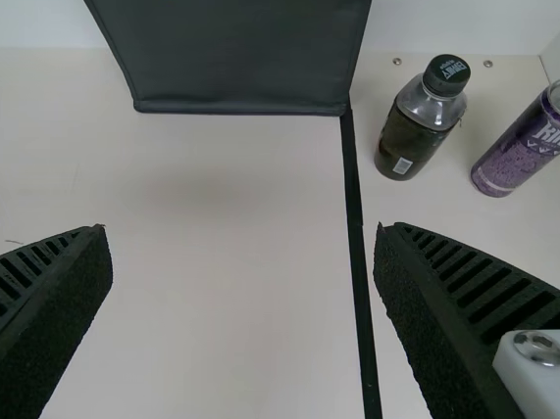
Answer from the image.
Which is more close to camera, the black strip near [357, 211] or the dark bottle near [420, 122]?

The dark bottle.

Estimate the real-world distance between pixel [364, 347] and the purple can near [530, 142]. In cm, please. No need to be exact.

28 centimeters.

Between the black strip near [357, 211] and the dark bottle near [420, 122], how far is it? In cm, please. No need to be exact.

13 centimeters.

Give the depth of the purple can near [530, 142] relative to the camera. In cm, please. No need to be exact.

40 centimeters.

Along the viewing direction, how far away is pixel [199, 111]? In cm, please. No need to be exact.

53 centimeters.

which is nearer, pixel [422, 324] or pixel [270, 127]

Pixel [422, 324].

